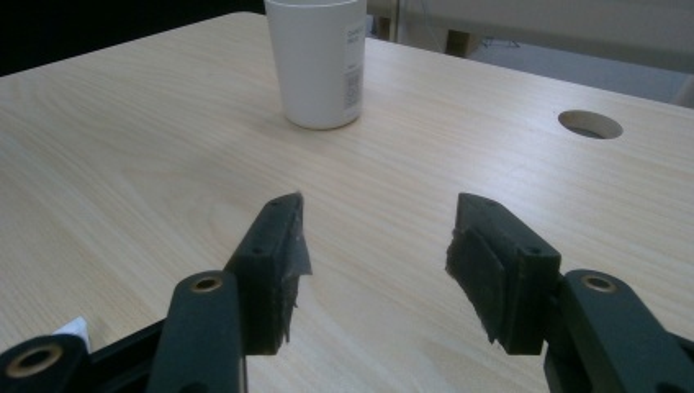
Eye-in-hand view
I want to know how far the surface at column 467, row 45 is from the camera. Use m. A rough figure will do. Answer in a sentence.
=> Looking through the camera, the surface at column 467, row 45 is about 2.06 m away.
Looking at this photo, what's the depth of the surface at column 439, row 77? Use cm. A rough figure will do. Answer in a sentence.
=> Seen from the camera, the surface at column 439, row 77 lies at a depth of 38 cm.
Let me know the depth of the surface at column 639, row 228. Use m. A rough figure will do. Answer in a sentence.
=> In camera coordinates, the surface at column 639, row 228 has a depth of 0.21 m.
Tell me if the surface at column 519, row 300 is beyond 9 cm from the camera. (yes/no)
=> No
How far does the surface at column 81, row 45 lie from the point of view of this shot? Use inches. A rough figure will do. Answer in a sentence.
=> Looking through the camera, the surface at column 81, row 45 is about 24 in away.
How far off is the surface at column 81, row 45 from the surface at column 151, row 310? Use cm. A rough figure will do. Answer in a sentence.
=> Measured in 3D, the distance from the surface at column 151, row 310 to the surface at column 81, row 45 is 66 cm.
